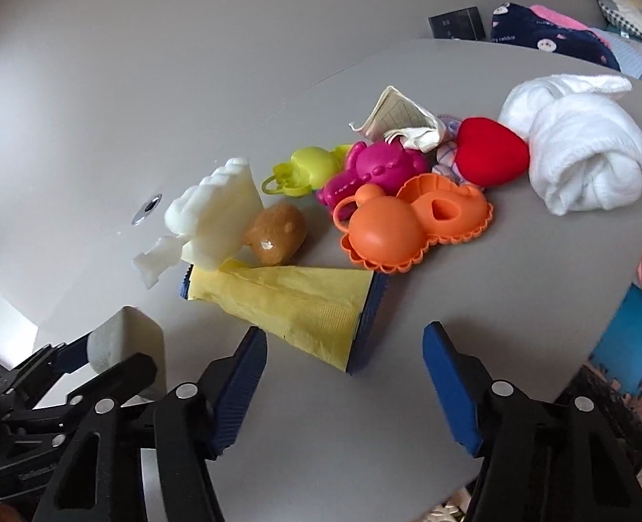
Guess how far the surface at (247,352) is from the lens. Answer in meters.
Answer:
Depth: 0.099 meters.
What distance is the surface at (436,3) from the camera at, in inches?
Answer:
I'd estimate 16.7 inches.
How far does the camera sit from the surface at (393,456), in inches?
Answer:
The surface at (393,456) sits about 3.9 inches away.
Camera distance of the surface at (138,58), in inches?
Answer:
Depth: 12.0 inches.
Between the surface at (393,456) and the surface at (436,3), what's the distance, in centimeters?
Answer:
Approximately 73.0 centimeters.
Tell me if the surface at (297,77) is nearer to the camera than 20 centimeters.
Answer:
no
